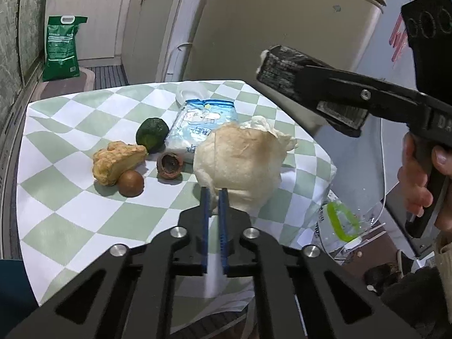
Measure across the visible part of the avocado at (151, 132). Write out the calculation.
Real size ≈ 2.5 cm
Edges: (141, 124), (164, 143)
Size in the image = √((164 − 141)² + (143 − 124)²) = 30 px
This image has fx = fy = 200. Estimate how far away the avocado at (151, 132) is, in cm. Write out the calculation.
Distance = focal length × real size / size in the image = 200 × 2.5 / 30 = 16.7 cm
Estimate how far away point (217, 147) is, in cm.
12.5
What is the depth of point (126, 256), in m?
0.061
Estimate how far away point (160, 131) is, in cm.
15.9
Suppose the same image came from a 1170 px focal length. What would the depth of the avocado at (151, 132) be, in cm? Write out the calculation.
Distance = focal length × real size / size in the image = 1170 × 2.5 / 30 = 97.5 cm
